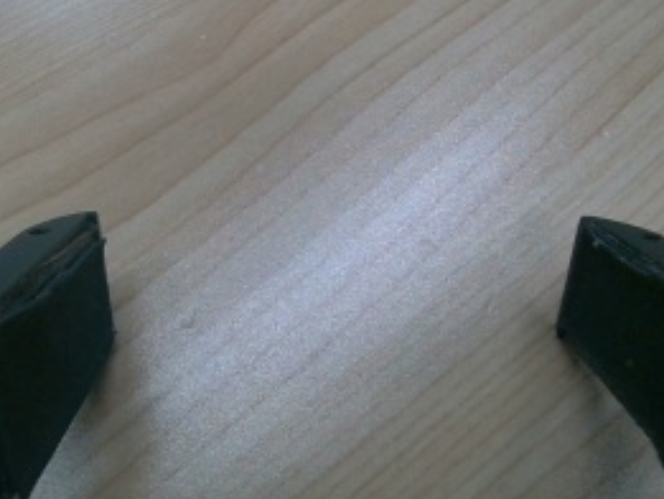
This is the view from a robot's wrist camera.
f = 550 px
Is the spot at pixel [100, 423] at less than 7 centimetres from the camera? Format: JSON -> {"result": false}
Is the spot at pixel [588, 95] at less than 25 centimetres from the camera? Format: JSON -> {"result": true}
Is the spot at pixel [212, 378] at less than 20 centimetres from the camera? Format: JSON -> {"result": true}
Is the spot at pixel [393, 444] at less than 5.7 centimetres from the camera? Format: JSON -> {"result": false}
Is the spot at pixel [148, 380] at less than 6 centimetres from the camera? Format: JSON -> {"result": false}
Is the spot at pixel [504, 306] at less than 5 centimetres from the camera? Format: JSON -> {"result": false}
